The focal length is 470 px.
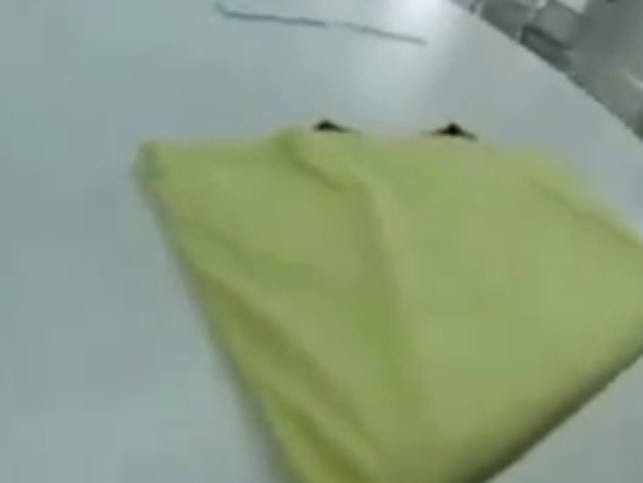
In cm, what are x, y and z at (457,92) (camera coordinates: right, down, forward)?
(14.0, -16.6, 48.1)

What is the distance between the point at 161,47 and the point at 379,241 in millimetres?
275

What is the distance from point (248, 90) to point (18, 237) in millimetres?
204

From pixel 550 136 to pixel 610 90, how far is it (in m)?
4.70

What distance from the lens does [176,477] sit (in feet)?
0.42

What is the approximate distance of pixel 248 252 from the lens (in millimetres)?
199

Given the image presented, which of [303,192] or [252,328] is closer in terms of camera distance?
[252,328]

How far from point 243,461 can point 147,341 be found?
0.06 m

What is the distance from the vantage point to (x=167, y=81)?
1.045ft

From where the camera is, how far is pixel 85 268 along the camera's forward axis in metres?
0.18

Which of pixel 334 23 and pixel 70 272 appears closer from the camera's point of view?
pixel 70 272

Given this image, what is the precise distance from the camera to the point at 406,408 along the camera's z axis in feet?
0.50

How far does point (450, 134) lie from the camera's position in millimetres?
363

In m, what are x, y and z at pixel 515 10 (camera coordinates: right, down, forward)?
(1.347, -1.817, 3.049)

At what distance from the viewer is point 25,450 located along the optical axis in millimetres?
118

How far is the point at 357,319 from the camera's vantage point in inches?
7.18

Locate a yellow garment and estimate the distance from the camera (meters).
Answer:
(401, 314), 0.190 meters
